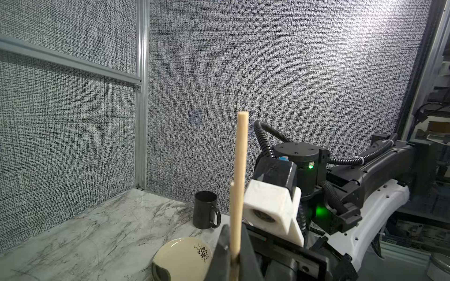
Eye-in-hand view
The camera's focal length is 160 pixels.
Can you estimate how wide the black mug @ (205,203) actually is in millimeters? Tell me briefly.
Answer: roughly 83 mm
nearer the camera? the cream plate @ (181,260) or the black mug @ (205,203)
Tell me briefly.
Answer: The cream plate is closest.
